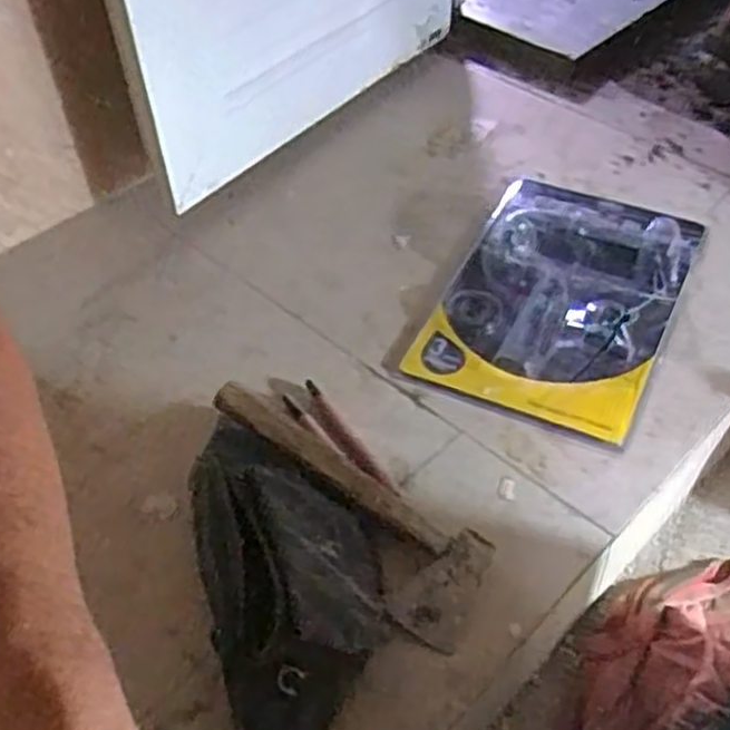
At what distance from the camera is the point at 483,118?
4.474 feet

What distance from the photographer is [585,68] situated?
139.7cm

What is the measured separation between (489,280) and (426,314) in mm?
90

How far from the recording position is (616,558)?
0.891m

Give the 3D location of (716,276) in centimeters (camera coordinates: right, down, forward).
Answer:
(45.5, -11.4, 109.7)

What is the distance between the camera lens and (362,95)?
1338 millimetres

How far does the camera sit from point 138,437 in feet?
3.068

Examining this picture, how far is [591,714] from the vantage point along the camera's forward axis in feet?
2.640

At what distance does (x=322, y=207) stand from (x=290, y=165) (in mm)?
113

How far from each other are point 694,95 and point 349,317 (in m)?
0.768

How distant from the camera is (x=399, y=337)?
1026 mm

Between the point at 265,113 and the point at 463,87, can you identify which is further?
the point at 463,87

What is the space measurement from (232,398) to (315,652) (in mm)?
268

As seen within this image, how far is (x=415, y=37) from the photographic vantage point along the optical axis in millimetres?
1373

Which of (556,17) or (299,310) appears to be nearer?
(299,310)

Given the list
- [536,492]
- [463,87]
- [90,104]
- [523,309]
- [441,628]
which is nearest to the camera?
[441,628]

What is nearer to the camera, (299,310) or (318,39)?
(299,310)

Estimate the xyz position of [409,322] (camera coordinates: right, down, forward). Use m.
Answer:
(0.054, -0.051, 1.042)

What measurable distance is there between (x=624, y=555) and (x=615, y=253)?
39.2 centimetres

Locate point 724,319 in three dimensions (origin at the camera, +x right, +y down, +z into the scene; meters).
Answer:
(0.445, -0.057, 1.043)

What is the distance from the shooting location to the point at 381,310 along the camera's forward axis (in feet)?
3.493

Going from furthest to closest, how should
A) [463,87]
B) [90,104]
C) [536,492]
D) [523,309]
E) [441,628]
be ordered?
[463,87], [90,104], [523,309], [536,492], [441,628]

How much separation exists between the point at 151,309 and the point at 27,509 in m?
0.815
